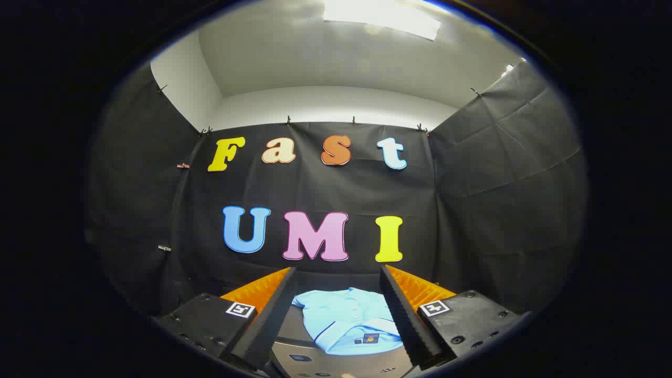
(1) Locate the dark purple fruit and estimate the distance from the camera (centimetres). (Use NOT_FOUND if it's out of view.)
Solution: NOT_FOUND
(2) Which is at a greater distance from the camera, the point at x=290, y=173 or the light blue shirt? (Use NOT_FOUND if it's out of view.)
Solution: The point at x=290, y=173.
